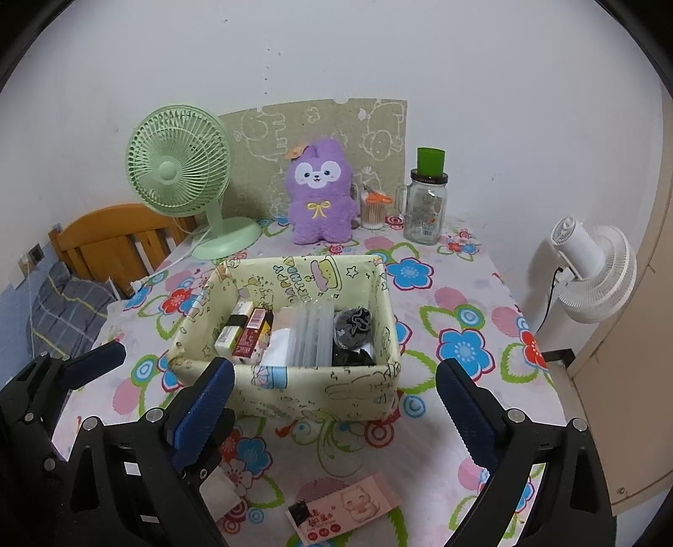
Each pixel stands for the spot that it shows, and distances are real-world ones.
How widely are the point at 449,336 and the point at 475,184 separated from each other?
1.396ft

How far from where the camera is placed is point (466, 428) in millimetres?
77

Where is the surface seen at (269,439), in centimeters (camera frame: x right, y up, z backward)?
(-6.5, -15.2, -22.2)

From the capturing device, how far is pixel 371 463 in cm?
20.0

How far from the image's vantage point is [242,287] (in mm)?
315

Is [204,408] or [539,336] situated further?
[539,336]

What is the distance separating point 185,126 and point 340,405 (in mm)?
442

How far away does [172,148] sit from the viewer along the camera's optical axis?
0.312 meters

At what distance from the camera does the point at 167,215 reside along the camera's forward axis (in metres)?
0.410

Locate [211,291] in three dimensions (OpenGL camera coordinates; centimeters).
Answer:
(-13.7, -0.4, -26.6)

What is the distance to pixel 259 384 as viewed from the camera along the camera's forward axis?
0.588ft

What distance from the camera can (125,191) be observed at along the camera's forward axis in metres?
0.567

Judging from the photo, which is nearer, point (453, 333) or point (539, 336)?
point (453, 333)

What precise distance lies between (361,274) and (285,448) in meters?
0.207

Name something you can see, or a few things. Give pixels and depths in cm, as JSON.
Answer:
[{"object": "pink packet", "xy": [345, 509], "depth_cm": 15.9}, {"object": "fabric box", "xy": [295, 386], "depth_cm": 18.0}, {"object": "plush bunny", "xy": [321, 193], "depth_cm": 46.9}]

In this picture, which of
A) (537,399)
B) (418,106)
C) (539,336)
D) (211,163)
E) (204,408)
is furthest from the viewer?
(539,336)

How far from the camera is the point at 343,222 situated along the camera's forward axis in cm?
48.9

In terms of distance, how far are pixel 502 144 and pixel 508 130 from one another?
4.2 centimetres
